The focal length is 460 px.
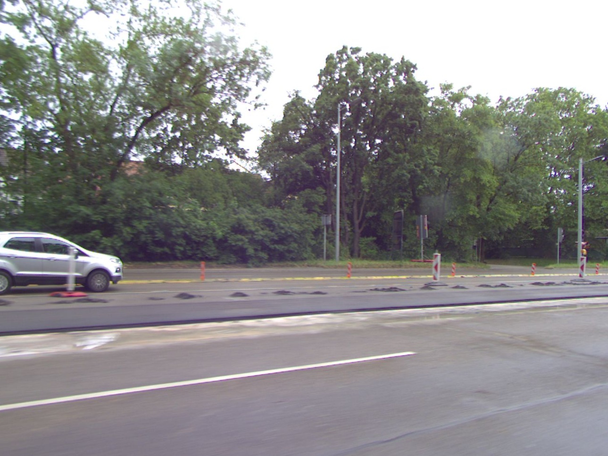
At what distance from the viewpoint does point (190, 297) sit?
11.4 m

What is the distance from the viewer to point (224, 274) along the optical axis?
1918 cm

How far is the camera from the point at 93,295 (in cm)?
1081

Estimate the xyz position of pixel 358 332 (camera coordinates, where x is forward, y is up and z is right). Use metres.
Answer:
(8.02, -1.71, 0.92)

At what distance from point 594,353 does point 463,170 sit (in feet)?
101

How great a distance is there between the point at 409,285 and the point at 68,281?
11.6 meters

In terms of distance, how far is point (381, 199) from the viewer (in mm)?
35403

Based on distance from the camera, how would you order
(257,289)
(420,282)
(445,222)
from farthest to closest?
(445,222) → (420,282) → (257,289)

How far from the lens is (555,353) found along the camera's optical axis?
700cm

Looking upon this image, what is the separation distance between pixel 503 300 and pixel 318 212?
19404mm

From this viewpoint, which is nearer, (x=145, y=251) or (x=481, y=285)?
(x=481, y=285)

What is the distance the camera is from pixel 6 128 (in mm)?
28363

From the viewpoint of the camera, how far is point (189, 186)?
28.2 meters

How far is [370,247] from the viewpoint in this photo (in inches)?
1344

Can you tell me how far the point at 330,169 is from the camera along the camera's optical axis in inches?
1277

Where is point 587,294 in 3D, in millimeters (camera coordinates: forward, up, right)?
(17135, -2237, 9775)

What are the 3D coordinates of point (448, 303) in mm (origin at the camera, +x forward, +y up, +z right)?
(13073, -1997, 3916)

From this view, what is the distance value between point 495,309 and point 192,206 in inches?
692

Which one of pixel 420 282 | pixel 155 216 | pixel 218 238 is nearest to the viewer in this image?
pixel 420 282

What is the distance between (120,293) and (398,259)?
915 inches

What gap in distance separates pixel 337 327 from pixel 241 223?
62.8ft

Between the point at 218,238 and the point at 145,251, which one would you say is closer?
the point at 145,251

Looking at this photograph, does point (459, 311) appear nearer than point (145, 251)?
Yes
